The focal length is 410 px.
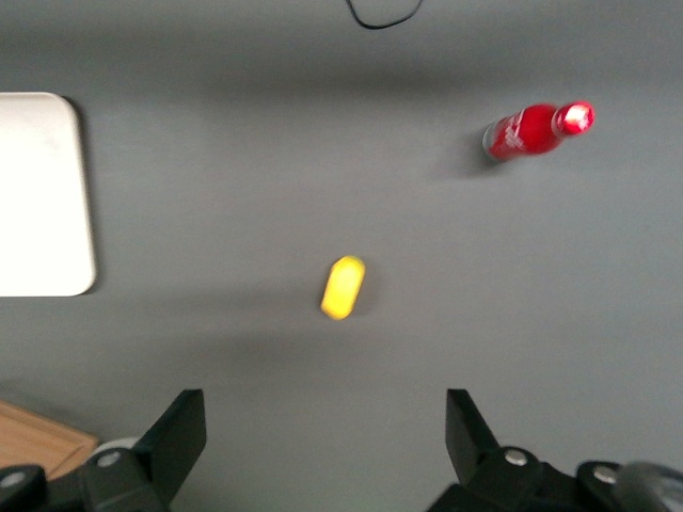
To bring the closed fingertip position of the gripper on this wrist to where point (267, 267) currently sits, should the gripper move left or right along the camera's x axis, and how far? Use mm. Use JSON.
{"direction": "left", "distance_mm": 95}

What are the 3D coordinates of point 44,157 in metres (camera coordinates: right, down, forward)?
(-0.383, -0.126, 0.516)

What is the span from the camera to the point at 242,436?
590mm

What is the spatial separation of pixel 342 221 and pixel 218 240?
16.4cm

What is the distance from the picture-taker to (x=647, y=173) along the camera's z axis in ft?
1.742

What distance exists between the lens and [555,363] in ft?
1.885

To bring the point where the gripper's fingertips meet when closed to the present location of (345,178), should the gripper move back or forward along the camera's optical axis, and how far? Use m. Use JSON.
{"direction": "forward", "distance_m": 0.373}

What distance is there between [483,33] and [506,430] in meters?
0.537

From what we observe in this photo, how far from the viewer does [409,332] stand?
0.564 meters

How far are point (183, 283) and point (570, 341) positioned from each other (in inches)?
21.16

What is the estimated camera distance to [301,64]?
503 mm

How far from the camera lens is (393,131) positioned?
1.700 ft

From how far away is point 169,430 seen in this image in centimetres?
11.6

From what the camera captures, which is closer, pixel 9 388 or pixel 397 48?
pixel 397 48

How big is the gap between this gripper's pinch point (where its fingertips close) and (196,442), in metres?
0.045

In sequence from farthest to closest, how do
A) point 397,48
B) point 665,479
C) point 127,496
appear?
point 397,48 > point 665,479 > point 127,496

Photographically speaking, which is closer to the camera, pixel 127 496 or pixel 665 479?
pixel 127 496

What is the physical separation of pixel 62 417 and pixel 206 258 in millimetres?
320

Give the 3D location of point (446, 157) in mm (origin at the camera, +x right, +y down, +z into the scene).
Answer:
(128, -127, 524)

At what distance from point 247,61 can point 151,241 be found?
0.261 metres

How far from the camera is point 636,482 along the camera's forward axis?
0.084 metres

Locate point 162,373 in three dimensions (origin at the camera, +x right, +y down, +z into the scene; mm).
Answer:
(-256, 164, 571)

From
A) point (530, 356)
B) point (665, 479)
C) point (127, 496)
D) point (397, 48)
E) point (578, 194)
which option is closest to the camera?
point (127, 496)

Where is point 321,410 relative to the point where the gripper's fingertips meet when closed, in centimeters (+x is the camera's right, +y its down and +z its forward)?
(-2.5, 16.5, 42.8)

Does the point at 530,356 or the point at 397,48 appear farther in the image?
the point at 530,356

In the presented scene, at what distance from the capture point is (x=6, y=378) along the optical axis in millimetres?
570

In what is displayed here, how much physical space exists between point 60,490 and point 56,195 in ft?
1.784
